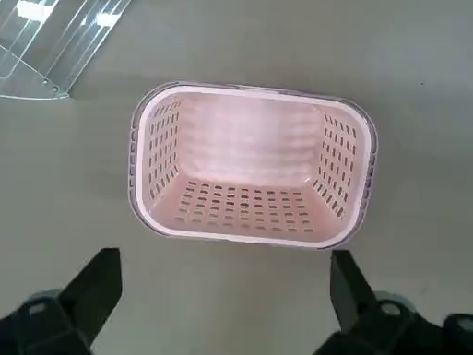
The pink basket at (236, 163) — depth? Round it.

61 centimeters

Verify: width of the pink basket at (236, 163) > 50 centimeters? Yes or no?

No

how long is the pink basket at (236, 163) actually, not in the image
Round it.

30 centimeters

